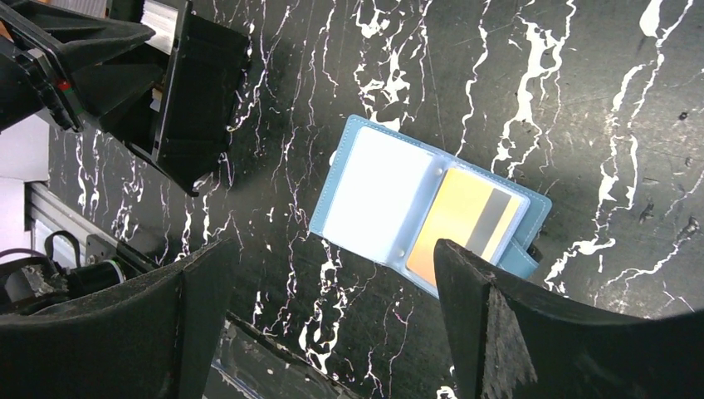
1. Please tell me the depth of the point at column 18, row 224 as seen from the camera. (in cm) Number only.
66.2
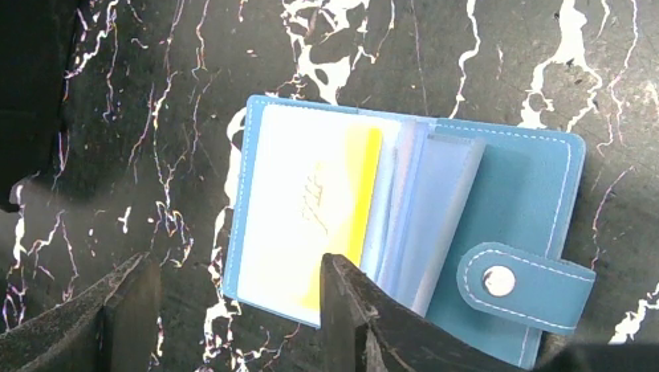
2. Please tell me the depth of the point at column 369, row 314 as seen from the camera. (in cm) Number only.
9.9
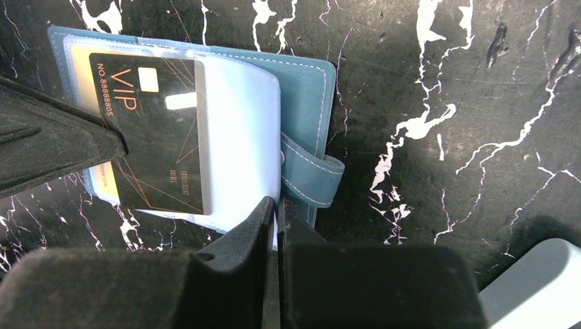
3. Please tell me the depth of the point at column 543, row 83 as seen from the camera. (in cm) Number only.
10.1
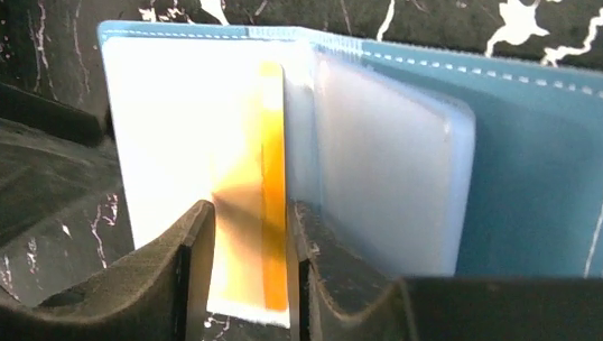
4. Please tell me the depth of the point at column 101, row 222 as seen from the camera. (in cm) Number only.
23.4
